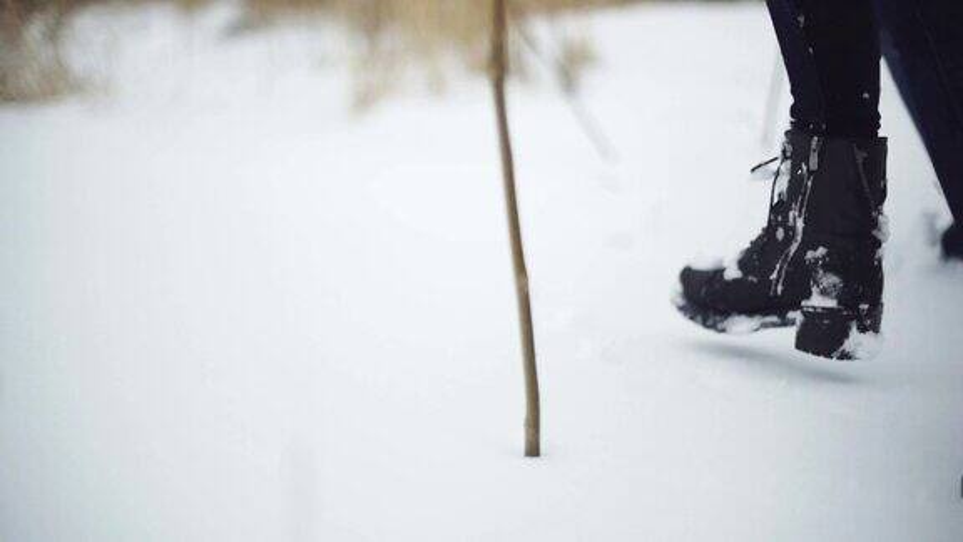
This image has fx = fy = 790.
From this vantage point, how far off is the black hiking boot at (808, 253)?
859 mm.

